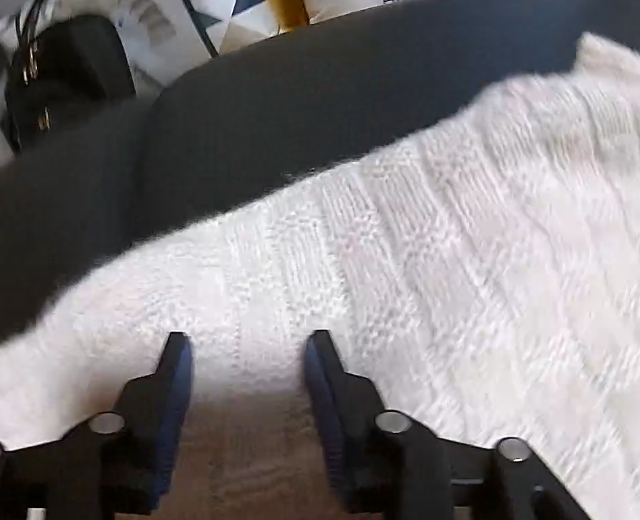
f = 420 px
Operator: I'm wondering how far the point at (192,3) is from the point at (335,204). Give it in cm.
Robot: 59.5 cm
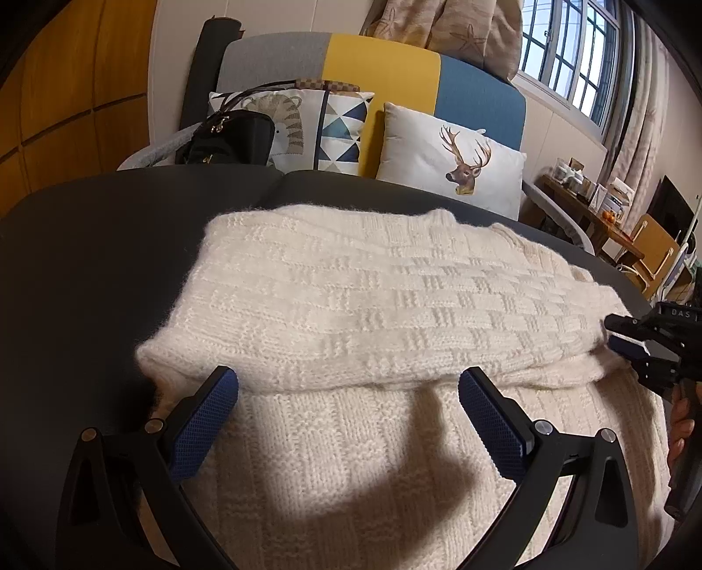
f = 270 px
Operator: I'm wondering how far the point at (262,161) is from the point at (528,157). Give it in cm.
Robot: 129.7 cm
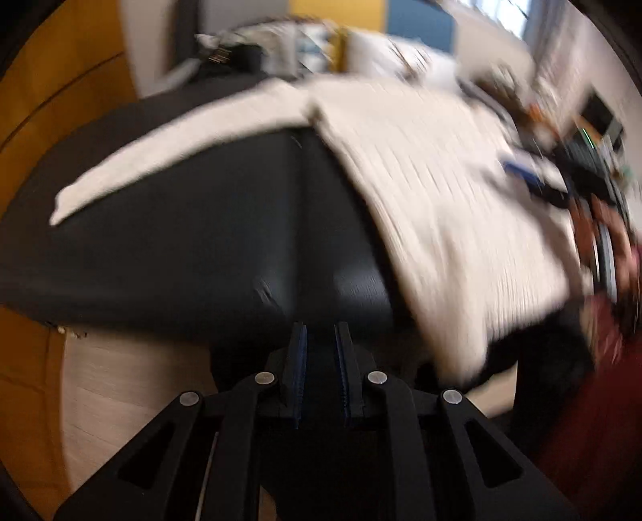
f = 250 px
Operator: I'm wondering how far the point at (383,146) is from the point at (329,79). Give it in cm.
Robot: 24.2 cm
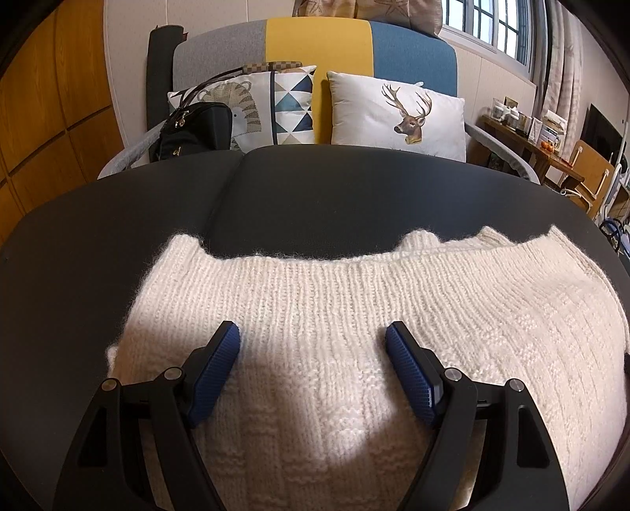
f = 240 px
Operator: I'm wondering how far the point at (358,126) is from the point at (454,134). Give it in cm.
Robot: 38.6 cm
